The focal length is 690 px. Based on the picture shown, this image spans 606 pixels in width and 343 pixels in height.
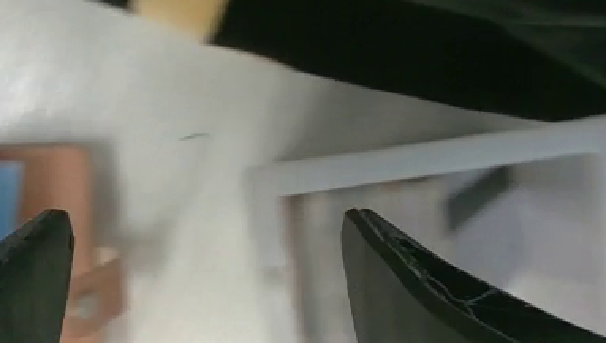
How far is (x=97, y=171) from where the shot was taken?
283 millimetres

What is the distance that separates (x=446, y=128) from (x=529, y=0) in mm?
90

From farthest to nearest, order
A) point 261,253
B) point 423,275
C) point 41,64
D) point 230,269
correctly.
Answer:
point 230,269 > point 41,64 > point 261,253 > point 423,275

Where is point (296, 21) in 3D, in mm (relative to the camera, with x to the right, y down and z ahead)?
(-3, -58, 266)

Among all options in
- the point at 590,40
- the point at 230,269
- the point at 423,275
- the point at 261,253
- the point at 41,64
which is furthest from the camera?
the point at 230,269

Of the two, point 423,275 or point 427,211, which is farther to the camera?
point 427,211

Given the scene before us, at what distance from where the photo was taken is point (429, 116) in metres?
0.296

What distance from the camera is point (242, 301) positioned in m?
0.297

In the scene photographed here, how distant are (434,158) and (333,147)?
0.078 m

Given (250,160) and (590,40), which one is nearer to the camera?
(590,40)

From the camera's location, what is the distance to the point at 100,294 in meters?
0.243

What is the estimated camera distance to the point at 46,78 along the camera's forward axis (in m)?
0.275

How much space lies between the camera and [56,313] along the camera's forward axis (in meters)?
0.130

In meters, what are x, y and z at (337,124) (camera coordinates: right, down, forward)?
(0.014, -0.020, 0.292)

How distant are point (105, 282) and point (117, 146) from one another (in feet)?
0.204

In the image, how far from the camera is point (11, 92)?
0.899 feet

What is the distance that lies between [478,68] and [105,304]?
17.0cm

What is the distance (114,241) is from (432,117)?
145mm

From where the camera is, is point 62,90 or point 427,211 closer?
point 427,211

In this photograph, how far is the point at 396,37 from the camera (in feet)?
0.892

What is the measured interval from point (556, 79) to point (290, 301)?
0.458ft

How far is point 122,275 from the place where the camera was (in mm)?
290

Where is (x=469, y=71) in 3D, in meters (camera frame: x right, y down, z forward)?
(0.064, -0.040, 0.279)
